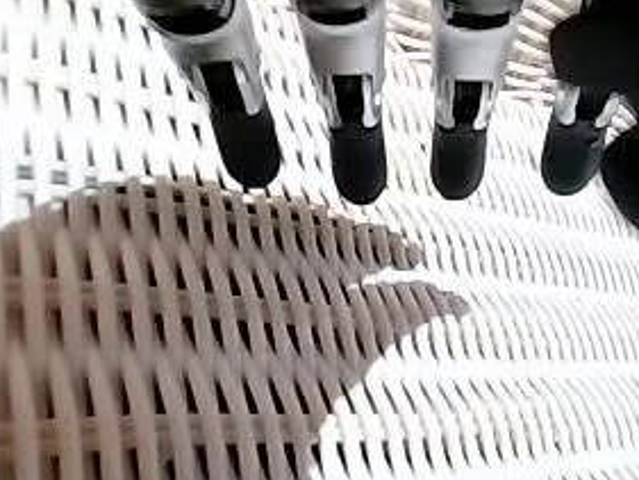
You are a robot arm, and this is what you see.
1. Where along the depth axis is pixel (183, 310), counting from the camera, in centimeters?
Approximately 15.3 cm.
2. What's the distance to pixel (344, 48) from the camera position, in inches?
5.2 in from the camera.
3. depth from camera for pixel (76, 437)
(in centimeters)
I'd say 12.4 cm.
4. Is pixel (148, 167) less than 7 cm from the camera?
No.
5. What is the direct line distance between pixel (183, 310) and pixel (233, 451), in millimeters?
Approximately 33 mm.
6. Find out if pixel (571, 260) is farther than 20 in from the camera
No.
